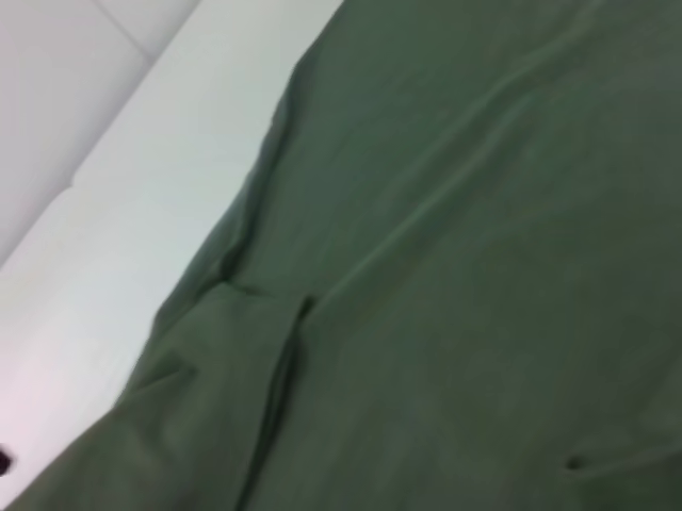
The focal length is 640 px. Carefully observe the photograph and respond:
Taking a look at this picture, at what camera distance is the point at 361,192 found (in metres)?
0.413

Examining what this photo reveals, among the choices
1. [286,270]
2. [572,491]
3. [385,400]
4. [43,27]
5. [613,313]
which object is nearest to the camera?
[572,491]

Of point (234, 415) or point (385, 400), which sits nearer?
point (385, 400)

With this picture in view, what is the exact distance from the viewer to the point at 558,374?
0.254m

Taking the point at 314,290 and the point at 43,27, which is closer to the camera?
the point at 314,290

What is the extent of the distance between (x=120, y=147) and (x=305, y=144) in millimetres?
353

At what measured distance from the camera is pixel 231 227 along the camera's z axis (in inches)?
18.30

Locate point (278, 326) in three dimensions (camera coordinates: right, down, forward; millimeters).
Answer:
(-39, 38, 363)

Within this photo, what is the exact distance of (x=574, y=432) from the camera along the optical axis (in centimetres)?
23.7

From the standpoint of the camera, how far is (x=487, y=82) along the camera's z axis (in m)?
0.406

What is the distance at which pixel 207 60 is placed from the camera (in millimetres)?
771

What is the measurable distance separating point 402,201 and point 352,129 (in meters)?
0.111

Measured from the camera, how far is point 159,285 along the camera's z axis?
49.7 centimetres

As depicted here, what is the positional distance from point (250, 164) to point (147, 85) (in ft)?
1.285

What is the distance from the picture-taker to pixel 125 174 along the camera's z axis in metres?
0.697

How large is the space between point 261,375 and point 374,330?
0.068 m

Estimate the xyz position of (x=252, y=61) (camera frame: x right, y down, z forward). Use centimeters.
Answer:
(-10.0, -20.8, 68.3)
